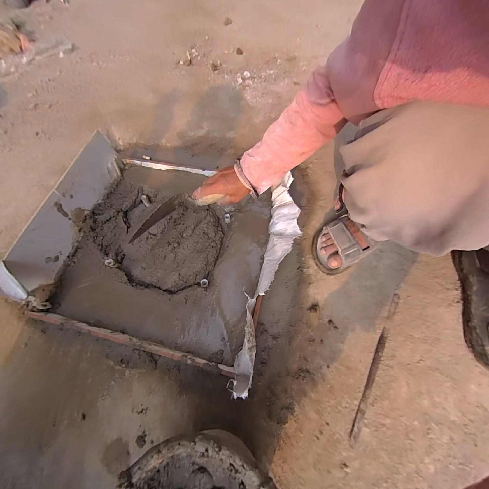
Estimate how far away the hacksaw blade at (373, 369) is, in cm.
42.8
